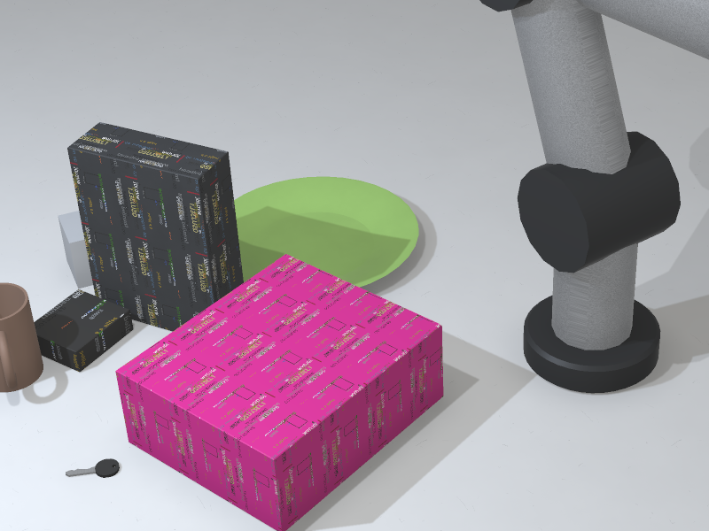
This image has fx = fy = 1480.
What distance is the plate at pixel (326, 227) from the camera at?
1. 253 cm 2. 175 cm 3. 365 cm
2.
What's the distance from my viewpoint to pixel (407, 383)?
1. 289 cm 2. 143 cm
2.
Say the depth of the key at pixel (99, 469).
1. 143 cm 2. 72 cm
1.
Range to the box at pixel (156, 222)?
1. 152 cm 2. 258 cm 3. 90 cm 4. 439 cm
1.
Can you tell if pixel (409, 275) is more than 100 cm away from the camera?
1. Yes 2. No
1.
Of pixel (240, 88) and pixel (367, 217), which one is farther from the camera?
1. pixel (240, 88) 2. pixel (367, 217)
1.
